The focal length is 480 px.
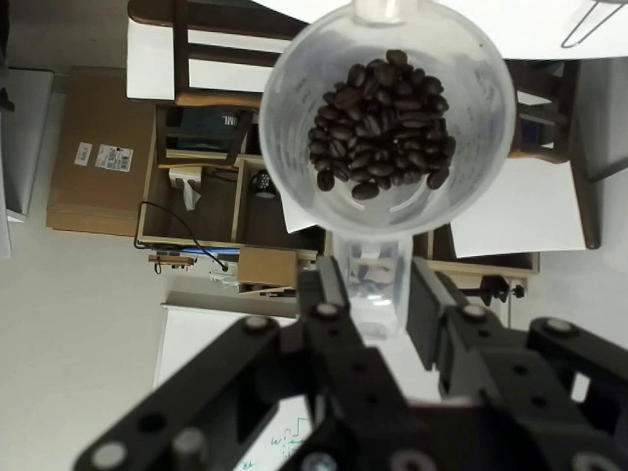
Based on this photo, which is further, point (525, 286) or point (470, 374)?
point (525, 286)

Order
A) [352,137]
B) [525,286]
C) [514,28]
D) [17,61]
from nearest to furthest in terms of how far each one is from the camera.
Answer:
[352,137] → [514,28] → [525,286] → [17,61]

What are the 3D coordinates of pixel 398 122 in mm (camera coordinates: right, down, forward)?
(29, -40, 171)

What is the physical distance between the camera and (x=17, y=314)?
189.3cm

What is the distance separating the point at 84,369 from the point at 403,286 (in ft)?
6.644

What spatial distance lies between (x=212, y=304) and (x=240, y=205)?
0.486m

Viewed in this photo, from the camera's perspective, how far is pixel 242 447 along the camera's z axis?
111 millimetres

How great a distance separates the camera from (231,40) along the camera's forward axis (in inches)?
40.32

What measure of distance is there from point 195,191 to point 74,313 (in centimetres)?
74.2

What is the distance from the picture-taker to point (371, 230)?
0.545 feet

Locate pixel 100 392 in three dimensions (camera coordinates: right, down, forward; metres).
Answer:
(-0.853, 0.627, 1.859)

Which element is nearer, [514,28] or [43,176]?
[514,28]

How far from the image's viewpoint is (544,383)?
0.320ft

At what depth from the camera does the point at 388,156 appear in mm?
174

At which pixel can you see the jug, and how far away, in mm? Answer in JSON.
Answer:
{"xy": [290, 131], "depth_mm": 173}

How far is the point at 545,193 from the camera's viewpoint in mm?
1335

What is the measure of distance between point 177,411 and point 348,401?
0.032 meters

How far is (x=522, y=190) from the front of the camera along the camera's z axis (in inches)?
53.38
